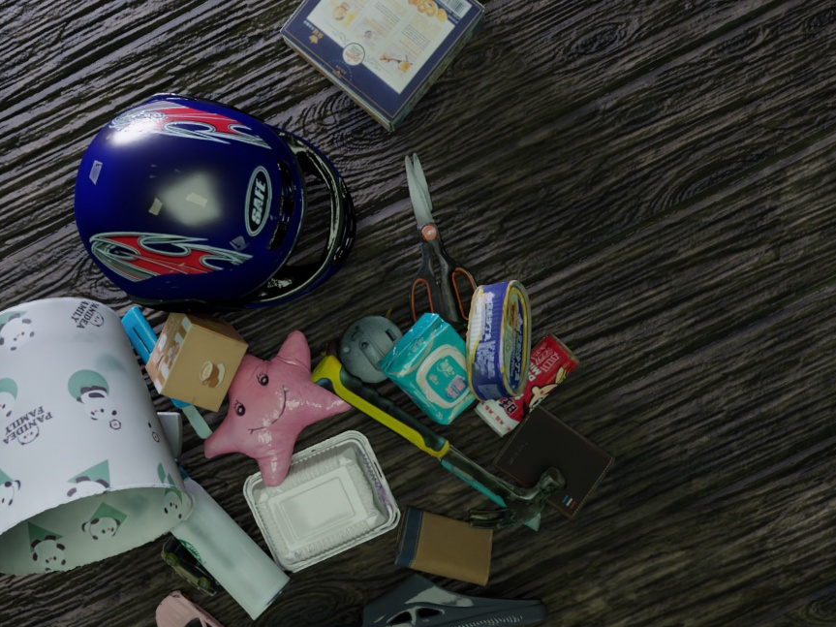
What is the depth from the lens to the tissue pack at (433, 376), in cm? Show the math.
Edges: (403, 334), (474, 402)
Real size across the line of sight ≈ 11.7 cm
Size in pixels = √((474 - 403)² + (402 - 334)²) = 98 px
Focal length ≈ 890 px
Distance = focal length · real size / size in pixels = 890 · 11.7 / 98 = 106.3 cm
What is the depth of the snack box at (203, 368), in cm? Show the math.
Edges: (213, 319), (176, 399)
Real size across the line of sight ≈ 10.7 cm
Size in pixels = √((213 - 176)² + (399 - 319)²) = 88 px
Distance = focal length · real size / size in pixels = 890 · 10.7 / 88 = 108.2 cm
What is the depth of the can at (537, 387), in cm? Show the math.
Edges: (488, 425), (566, 346)
Real size across the line of sight ≈ 13.6 cm
Size in pixels = √((566 - 488)² + (425 - 346)²) = 111 px
Distance = focal length · real size / size in pixels = 890 · 13.6 / 111 = 109.0 cm
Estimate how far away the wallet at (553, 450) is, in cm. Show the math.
Edges: (513, 431), (594, 489)
Real size across the line of sight ≈ 12.3 cm
Size in pixels = √((594 - 513)² + (489 - 431)²) = 100 px
Distance = focal length · real size / size in pixels = 890 · 12.3 / 100 = 109.5 cm
